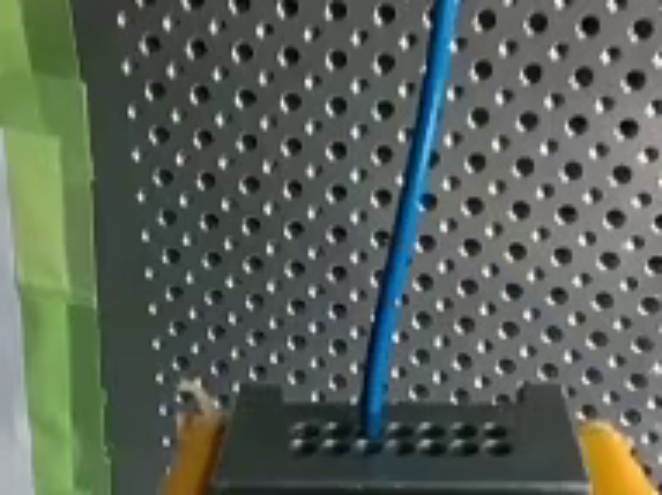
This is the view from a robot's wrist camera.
Distance of point 199,320 from the lens?
A) 50.6 cm
B) 120.1 cm
C) 78.0 cm
A
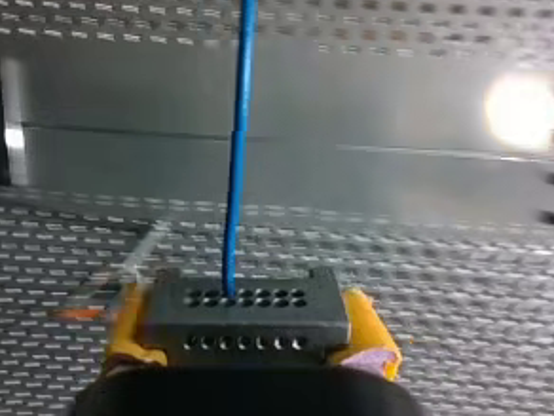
Distance of point 86,48 from the lens?
A) 27.6 cm
B) 42.4 cm
B
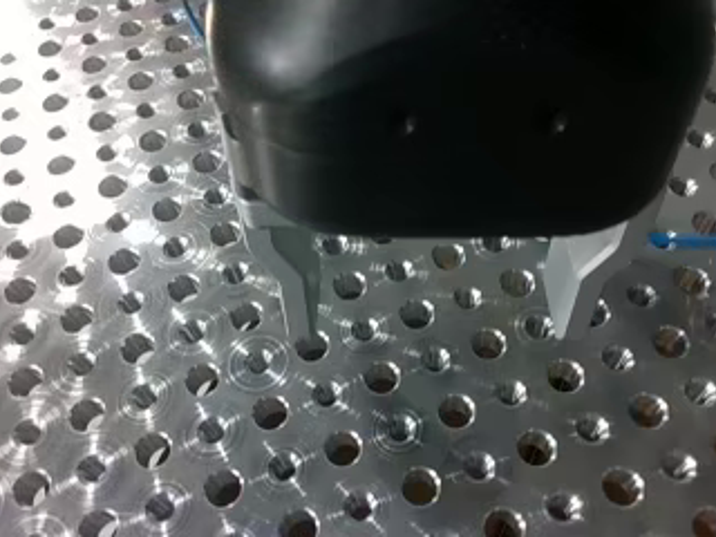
Distance of the tabletop at 130,428 from the lens?
A) 8.3 cm
B) 16.7 cm
C) 33.5 cm
B
